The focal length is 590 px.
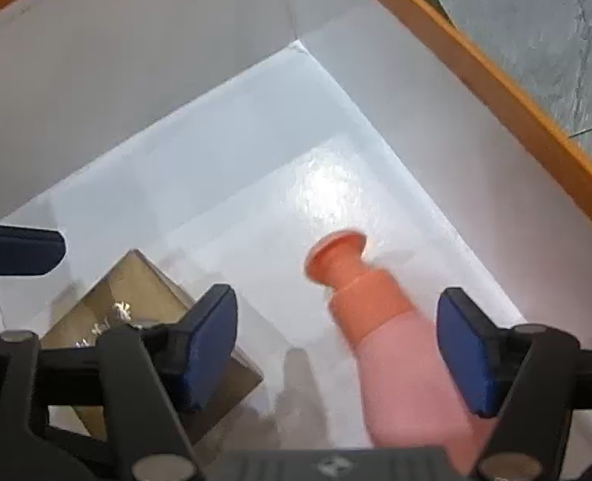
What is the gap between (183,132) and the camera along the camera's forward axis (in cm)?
29.5

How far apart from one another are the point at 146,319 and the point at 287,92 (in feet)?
0.47

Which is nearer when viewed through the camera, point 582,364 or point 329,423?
point 582,364

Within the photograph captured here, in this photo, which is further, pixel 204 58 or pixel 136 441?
pixel 204 58

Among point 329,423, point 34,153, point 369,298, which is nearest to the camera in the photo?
point 369,298

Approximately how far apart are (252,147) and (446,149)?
11.2cm

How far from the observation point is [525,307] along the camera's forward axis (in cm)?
21.0

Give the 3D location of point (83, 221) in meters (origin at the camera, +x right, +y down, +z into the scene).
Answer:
(-0.108, -0.008, 0.287)

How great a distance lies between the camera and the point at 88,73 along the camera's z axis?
0.843 feet

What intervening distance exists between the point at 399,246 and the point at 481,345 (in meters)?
0.14

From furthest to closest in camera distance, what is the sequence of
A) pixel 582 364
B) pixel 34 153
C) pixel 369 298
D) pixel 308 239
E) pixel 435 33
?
pixel 34 153 > pixel 308 239 > pixel 369 298 > pixel 435 33 > pixel 582 364

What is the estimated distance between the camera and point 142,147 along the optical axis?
0.975 ft

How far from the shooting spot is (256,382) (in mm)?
230

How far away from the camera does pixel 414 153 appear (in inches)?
9.21

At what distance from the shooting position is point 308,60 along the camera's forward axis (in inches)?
11.68

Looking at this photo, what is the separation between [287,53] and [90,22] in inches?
4.28

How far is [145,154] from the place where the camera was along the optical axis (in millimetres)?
295

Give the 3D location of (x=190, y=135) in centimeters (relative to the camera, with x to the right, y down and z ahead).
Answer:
(-5.4, -5.2, 29.3)

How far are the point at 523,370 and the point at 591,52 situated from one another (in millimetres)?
806

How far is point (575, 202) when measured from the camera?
0.13 m

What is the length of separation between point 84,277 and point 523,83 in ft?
2.20

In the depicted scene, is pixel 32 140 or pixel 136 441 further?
pixel 32 140

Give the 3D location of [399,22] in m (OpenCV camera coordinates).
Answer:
(0.031, -0.065, 0.167)
